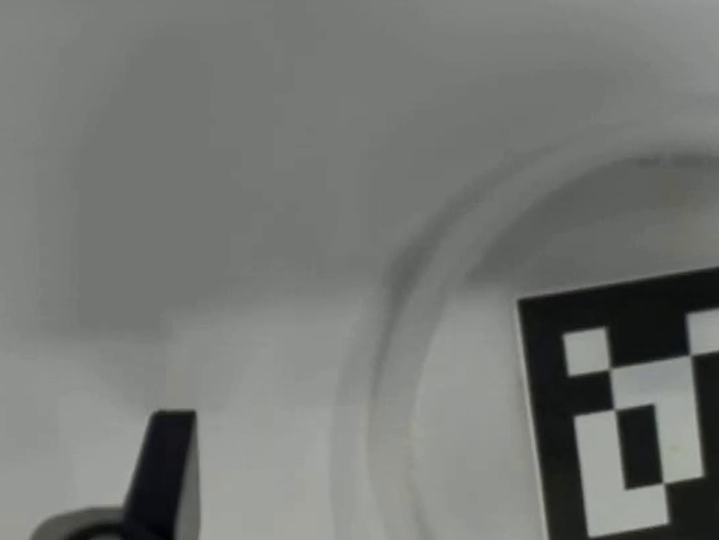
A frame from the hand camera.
the lid @ [475, 456] depth (cm): 18.8
line length the lid @ [475, 456] to pixel [19, 513] (cm): 8.6
pixel [22, 34] → pixel [215, 490] length (cm): 8.9
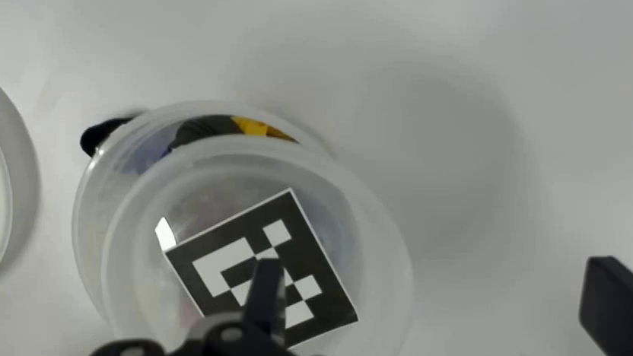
pixel [623, 60] depth (cm): 24.8
line length pixel [458, 7] to the white lid @ [235, 230] (cm): 14.1
pixel [354, 8] → pixel [184, 93] length (cm): 9.3
